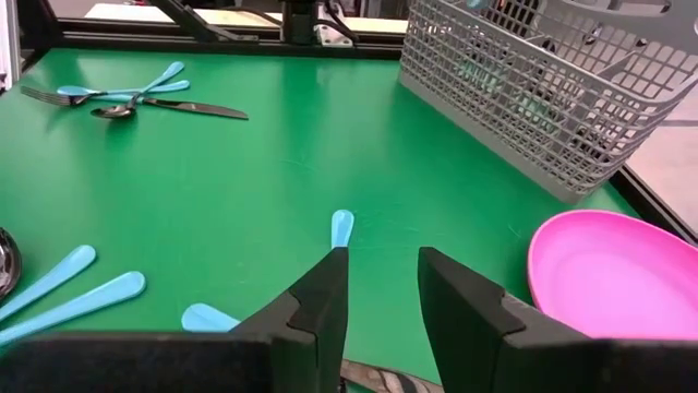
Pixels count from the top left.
The blue-handled spoon at (122, 110) is placed, relative to the pink plate at (614, 269), to the left in this shot.
In image terms, the vertical direction the pink plate at (614, 269) must move to reach the blue-handled spoon at (122, 110) is up.
